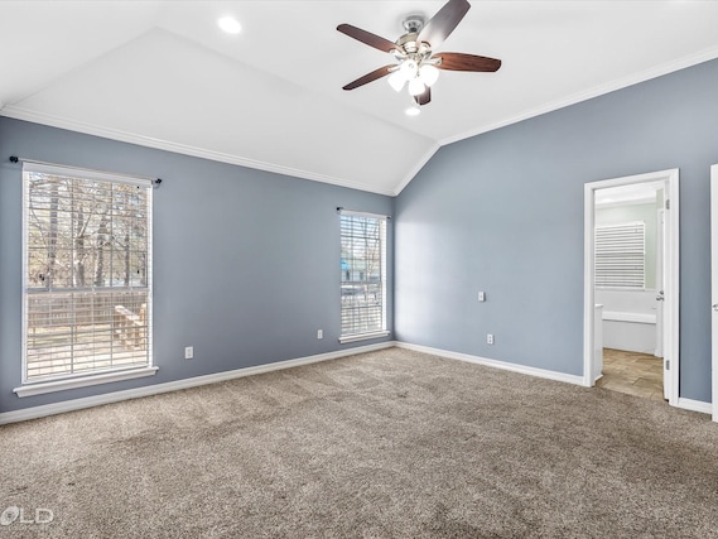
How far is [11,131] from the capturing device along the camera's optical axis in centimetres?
317

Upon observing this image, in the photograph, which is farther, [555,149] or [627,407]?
[555,149]

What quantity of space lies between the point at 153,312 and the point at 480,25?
12.9ft

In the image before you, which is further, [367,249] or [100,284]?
[367,249]

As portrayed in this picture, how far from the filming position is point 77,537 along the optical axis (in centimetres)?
179

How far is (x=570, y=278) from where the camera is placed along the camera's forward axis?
404 cm

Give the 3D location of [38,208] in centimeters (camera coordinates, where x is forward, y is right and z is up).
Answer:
(328, -275, 52)

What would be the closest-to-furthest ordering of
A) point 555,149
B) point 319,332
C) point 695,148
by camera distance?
point 695,148, point 555,149, point 319,332

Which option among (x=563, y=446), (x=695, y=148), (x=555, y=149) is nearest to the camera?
(x=563, y=446)

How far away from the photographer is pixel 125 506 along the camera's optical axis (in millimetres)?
2019

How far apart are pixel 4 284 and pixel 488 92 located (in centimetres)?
473

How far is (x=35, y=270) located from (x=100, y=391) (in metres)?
1.22

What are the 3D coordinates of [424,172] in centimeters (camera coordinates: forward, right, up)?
(561, 101, 148)

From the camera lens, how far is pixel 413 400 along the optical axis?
11.7 ft

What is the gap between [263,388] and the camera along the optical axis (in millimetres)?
3984

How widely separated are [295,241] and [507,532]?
3.90 metres

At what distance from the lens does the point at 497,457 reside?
2.46 m

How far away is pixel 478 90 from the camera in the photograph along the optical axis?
3808 millimetres

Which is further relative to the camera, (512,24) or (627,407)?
(627,407)

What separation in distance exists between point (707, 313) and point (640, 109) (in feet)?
6.65

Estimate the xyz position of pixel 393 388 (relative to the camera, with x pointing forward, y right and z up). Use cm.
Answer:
(393, 37, -126)

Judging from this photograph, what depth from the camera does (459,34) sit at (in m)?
2.89

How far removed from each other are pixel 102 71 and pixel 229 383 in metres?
3.16
